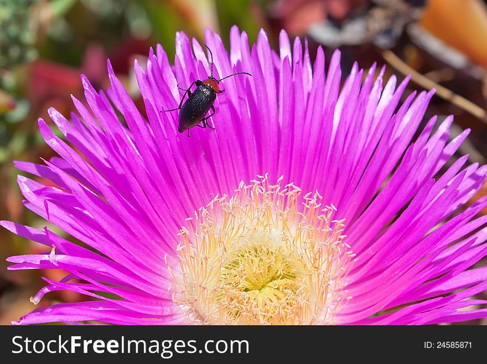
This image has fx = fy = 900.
width (the flower center disc) = 0.03 m
the beetle at (199, 101) distance from viewpoint = 0.14 m
